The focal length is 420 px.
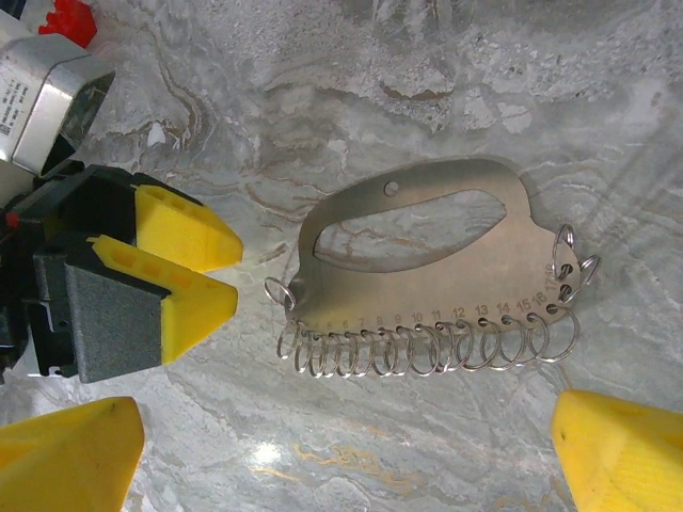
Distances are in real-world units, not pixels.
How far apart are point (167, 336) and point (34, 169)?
8.0 cm

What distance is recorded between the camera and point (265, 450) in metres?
0.251

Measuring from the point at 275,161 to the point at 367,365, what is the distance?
0.131 meters

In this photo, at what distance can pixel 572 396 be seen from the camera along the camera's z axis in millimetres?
88

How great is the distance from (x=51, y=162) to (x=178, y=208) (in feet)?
0.201

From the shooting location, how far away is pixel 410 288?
20.5 centimetres

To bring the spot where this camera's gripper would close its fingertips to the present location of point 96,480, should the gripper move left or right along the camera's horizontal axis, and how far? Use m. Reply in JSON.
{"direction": "left", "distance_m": 0.048}

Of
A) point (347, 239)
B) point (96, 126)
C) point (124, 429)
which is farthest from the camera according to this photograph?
point (96, 126)

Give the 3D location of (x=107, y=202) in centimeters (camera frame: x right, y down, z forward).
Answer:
(-11.9, -2.8, 21.0)

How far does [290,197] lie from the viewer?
24.6cm

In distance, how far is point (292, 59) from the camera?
0.812 feet

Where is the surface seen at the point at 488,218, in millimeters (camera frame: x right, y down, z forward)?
(65, -17, 187)

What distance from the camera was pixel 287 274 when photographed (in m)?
0.245

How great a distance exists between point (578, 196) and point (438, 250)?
2.48 inches

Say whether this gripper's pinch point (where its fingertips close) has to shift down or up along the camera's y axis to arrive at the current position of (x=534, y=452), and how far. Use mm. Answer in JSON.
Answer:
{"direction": "down", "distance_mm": 48}

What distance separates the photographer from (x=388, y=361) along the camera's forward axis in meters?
0.210

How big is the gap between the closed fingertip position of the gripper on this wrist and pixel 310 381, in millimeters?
147

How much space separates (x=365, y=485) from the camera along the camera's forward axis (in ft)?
0.707

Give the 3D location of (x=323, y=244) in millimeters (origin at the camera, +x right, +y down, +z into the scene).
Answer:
(-11, -7, 233)

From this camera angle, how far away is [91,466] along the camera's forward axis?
7.8cm

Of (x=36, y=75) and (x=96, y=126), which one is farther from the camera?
(x=96, y=126)

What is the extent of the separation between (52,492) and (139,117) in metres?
0.318

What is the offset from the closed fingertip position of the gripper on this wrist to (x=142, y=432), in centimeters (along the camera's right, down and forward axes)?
(-4.8, 0.6, 0.4)

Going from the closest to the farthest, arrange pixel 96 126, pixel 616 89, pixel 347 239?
pixel 616 89, pixel 347 239, pixel 96 126

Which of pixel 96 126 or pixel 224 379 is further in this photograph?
pixel 96 126

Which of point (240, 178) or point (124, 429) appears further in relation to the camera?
point (240, 178)
